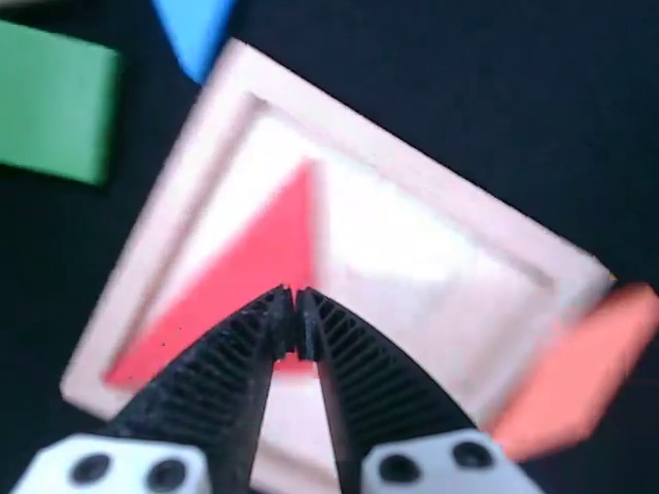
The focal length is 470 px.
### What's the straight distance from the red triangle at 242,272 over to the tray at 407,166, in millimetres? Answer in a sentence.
A straight line from the red triangle at 242,272 to the tray at 407,166 would be 59 mm long.

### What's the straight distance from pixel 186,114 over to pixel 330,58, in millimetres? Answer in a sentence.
A straight line from pixel 186,114 to pixel 330,58 would be 44 mm long.

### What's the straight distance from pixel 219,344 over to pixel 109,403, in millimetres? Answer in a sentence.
A straight line from pixel 219,344 to pixel 109,403 would be 73 mm long.

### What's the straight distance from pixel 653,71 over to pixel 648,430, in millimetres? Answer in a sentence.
A straight line from pixel 653,71 to pixel 648,430 would be 118 mm long.

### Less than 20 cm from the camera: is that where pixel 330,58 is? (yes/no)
Yes.

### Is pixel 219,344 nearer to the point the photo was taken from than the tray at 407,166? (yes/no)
Yes.

